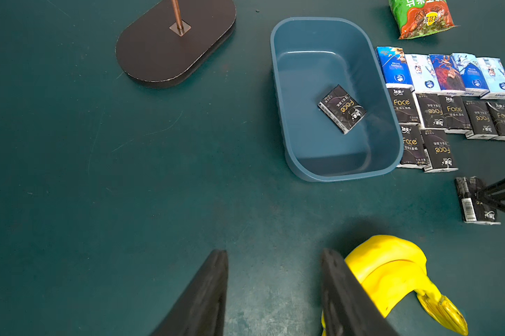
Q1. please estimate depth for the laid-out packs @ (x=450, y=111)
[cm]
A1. I'd say 39.4 cm.

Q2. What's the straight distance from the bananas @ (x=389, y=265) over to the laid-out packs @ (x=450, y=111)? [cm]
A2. About 27.5 cm apart.

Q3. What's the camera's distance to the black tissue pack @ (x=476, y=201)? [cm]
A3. About 34.5 cm.

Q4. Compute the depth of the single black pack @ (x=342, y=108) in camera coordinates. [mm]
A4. Approximately 367 mm.

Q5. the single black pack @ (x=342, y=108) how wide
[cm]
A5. My estimate is 6.2 cm.

